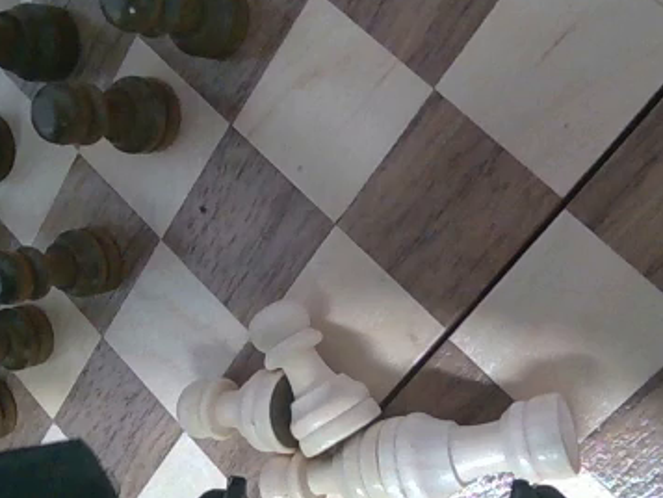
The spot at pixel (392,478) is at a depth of 12 cm.
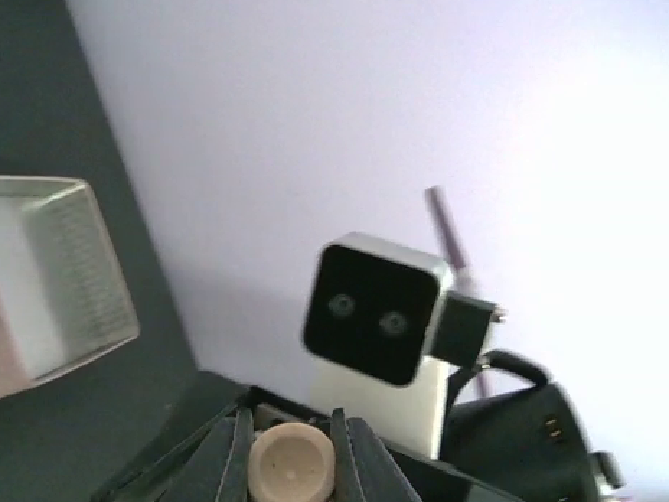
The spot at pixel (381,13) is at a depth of 75 cm.
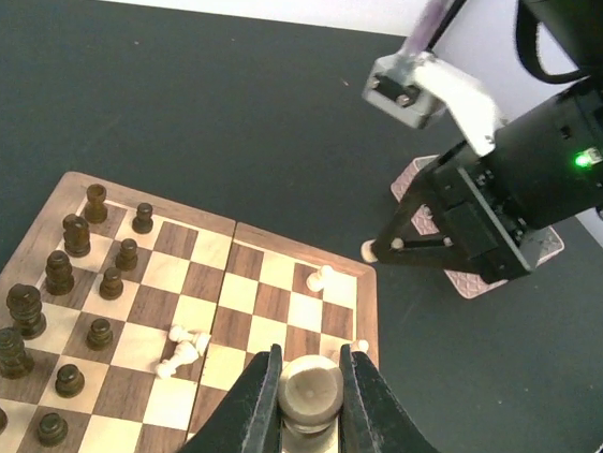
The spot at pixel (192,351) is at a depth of 28 cm.
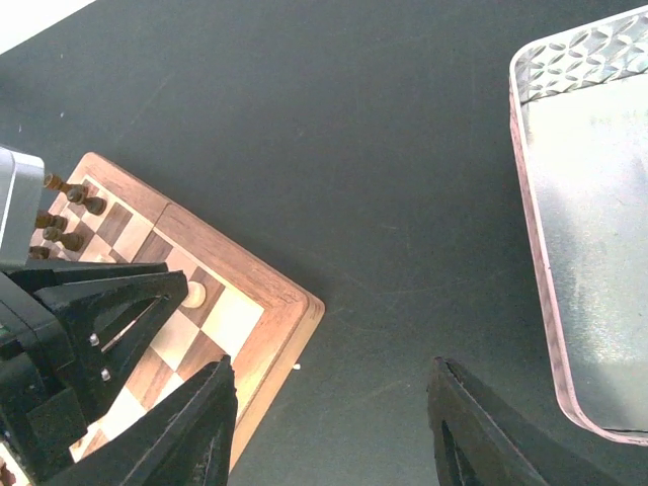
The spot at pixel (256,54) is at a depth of 34 cm.
